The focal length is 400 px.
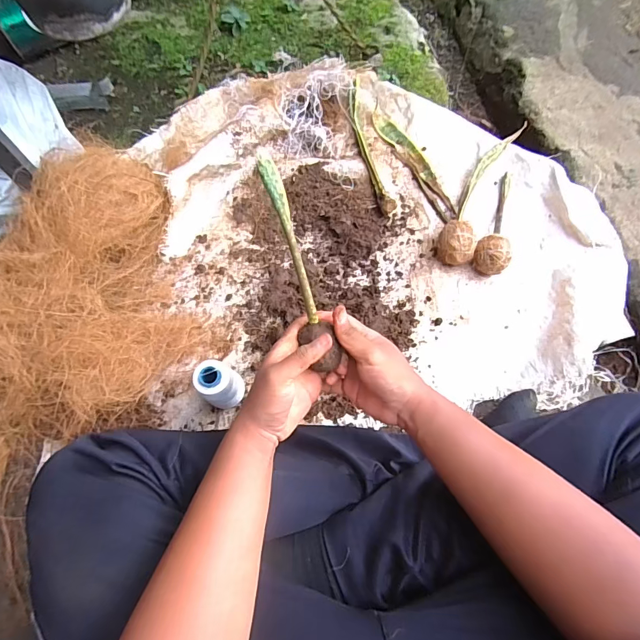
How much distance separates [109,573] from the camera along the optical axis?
0.39 m

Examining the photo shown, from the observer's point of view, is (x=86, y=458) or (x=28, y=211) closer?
(x=86, y=458)

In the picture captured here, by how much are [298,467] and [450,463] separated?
0.18m

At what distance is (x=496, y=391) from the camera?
23.94 inches

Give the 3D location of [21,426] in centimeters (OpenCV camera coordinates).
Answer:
(-40.8, 14.5, 54.5)

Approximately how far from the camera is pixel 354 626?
15.13 inches

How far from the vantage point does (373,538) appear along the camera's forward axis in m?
0.43

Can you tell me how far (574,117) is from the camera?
791mm

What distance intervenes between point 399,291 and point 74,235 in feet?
1.61

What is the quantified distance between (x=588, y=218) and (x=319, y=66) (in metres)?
0.58

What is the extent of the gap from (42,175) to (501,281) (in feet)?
2.42

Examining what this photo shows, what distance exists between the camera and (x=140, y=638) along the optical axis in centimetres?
31.6

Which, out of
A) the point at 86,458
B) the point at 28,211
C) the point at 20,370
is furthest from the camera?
the point at 28,211

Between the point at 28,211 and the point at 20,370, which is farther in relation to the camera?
the point at 28,211

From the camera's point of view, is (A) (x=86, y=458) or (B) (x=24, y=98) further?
(B) (x=24, y=98)

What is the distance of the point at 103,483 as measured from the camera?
16.04 inches

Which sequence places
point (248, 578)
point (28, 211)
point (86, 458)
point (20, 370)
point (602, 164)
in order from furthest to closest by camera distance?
1. point (602, 164)
2. point (28, 211)
3. point (20, 370)
4. point (86, 458)
5. point (248, 578)

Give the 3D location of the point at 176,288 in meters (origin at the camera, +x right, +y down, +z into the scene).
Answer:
(-0.234, -0.051, 0.652)

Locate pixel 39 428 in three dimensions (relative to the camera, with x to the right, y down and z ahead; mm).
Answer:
(-373, 145, 532)

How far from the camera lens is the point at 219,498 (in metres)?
0.38

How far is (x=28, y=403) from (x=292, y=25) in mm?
881

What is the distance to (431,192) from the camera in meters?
0.72

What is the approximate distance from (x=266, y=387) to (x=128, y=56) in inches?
31.93
